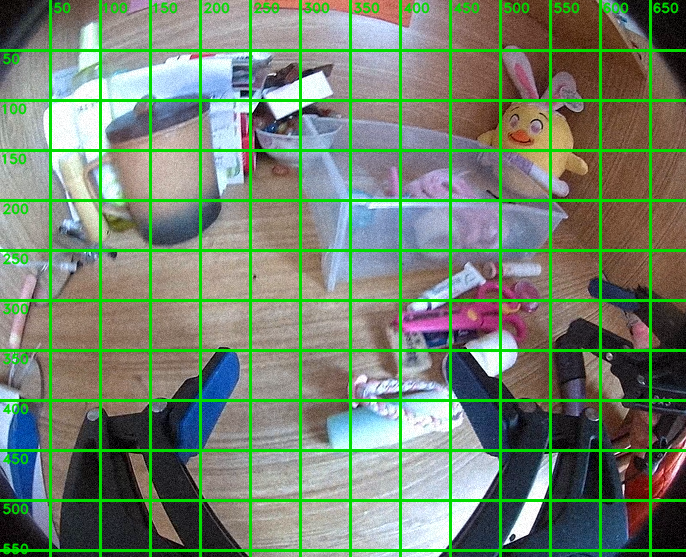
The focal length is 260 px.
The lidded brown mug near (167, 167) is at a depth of 5.7 inches.
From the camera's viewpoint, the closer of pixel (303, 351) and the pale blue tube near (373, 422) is the pale blue tube near (373, 422).
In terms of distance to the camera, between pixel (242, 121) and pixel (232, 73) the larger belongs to pixel (242, 121).
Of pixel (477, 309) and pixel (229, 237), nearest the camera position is pixel (477, 309).
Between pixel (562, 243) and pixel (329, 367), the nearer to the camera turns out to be pixel (329, 367).
